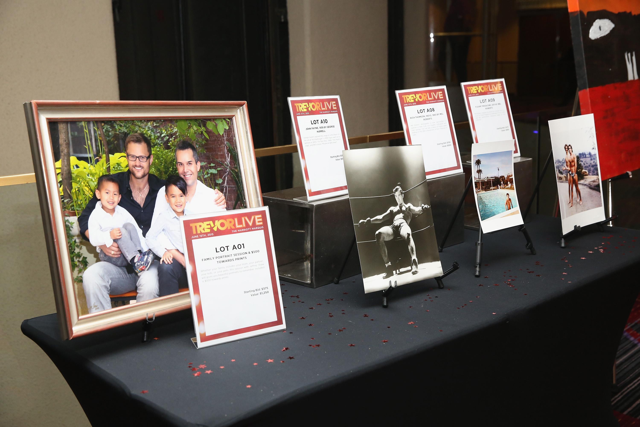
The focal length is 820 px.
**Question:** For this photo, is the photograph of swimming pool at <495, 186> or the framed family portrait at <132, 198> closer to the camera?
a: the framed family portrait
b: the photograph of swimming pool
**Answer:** a

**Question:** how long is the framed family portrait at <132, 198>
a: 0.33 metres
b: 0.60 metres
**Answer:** b

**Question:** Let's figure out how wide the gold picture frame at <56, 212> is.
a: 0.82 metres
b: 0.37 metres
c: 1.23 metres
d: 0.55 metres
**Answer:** d

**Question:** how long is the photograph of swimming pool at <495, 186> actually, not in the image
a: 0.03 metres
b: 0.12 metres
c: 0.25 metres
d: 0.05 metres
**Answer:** c

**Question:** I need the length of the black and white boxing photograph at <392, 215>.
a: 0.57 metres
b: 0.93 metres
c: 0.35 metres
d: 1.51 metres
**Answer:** c

